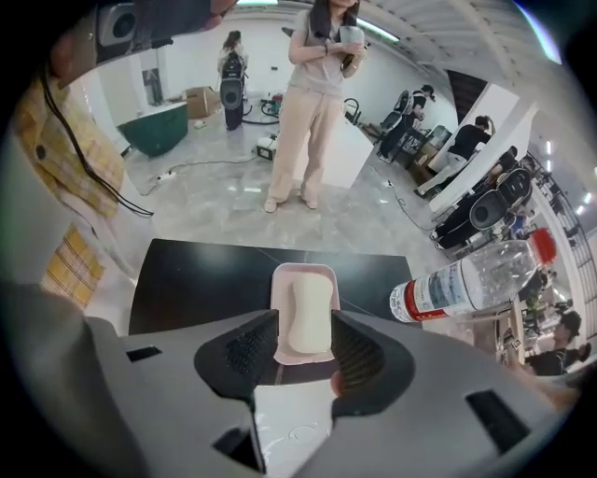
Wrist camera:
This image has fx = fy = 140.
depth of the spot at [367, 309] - 7.7 inches.
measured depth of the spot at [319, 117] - 27.6 inches.
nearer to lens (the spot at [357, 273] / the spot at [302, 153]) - The spot at [357, 273].
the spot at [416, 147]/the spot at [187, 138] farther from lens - The spot at [416, 147].
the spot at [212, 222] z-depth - 39.9 inches.
